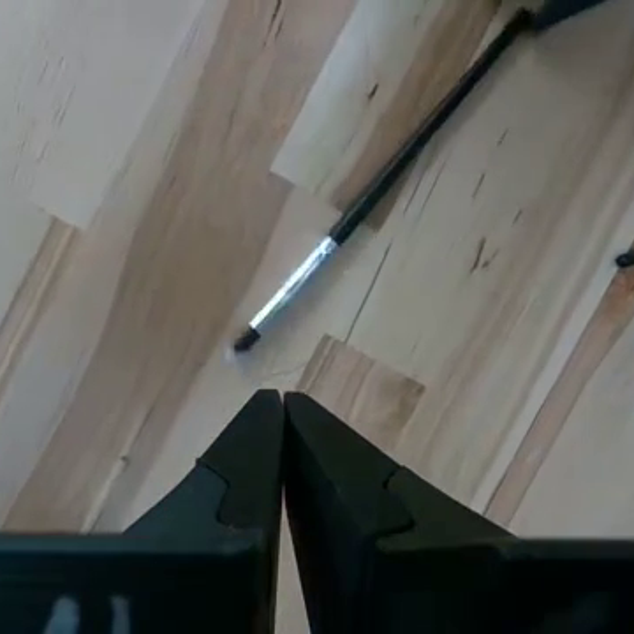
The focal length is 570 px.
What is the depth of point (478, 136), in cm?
19.9
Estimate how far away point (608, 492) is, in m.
0.221
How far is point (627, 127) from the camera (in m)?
0.204
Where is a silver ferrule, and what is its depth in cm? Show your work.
Location: (298, 279)
Edges: (253, 329), (332, 241)
Apparent span = √((332 − 253)² + (329 − 241)²) = 118 px
Actual span ≈ 4.1 cm
Distance = focal length × actual span ÷ apparent span = 570 × 4.1 ÷ 118 = 19.8 cm
